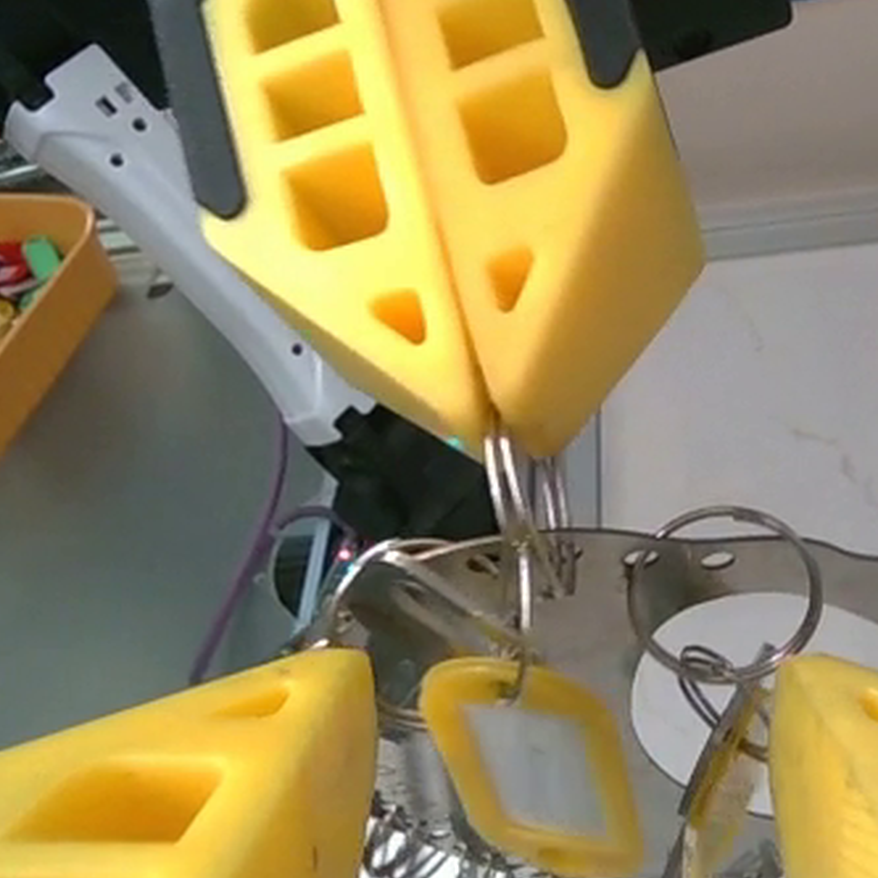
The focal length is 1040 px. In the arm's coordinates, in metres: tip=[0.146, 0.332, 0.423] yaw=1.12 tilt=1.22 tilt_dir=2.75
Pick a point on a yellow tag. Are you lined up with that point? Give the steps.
Yellow tag: pixel (528, 765)
Where the gripper would land if lowered straight down: below the picture
Gap right in the picture ≈ -0.009 m
Gap up in the picture ≈ 0.005 m
Picture right, in the arm's axes = (cos(yaw), sin(yaw)) = (cos(1.12), sin(1.12)) = (0.436, 0.900)
Picture up, in the arm's axes = (-sin(yaw), cos(yaw)) = (-0.900, 0.436)
Move = gap right × picture right + gap up × picture up = -0.009 × (0.436, 0.900) + 0.005 × (-0.900, 0.436) = (-0.008, -0.006) m
Target = tip + move = (0.146, 0.332) + (-0.008, -0.006) = (0.138, 0.326) m
Distance to move = √((-0.008)² + (-0.006)²) = 0.010 m
Lined up (within 0.02 m)? 0.010 < 0.02, so yes
